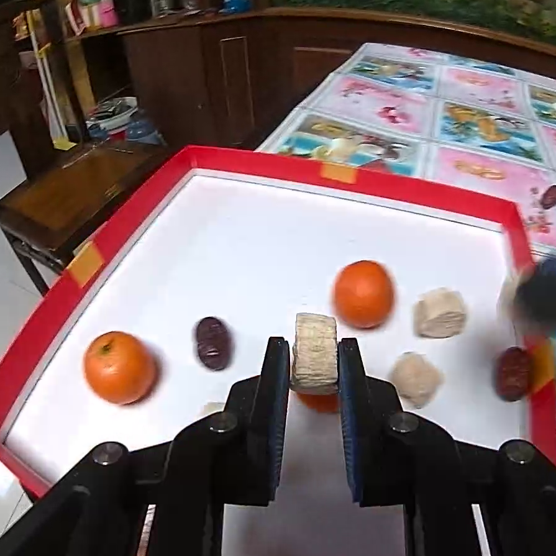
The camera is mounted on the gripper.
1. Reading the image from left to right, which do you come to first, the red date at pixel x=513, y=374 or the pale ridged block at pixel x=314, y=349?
The pale ridged block
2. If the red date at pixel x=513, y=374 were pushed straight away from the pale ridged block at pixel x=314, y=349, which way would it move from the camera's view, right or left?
Right
